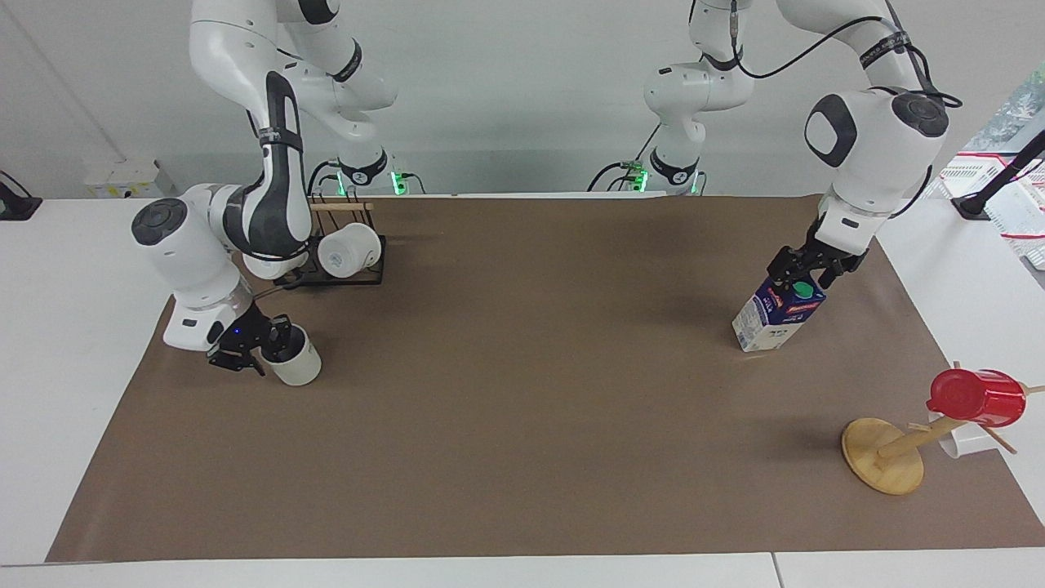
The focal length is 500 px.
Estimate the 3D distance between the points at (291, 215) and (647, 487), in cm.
70.6
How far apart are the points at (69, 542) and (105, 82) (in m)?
1.481
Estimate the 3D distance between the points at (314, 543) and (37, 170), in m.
2.005
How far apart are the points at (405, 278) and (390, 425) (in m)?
0.338
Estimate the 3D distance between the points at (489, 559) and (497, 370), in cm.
32.5
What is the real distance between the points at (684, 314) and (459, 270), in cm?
49.4
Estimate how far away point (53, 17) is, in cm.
143.4
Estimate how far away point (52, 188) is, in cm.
191.4
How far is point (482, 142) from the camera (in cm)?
185.7
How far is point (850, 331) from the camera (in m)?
1.042
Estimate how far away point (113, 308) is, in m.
1.032
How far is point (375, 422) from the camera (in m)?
0.903
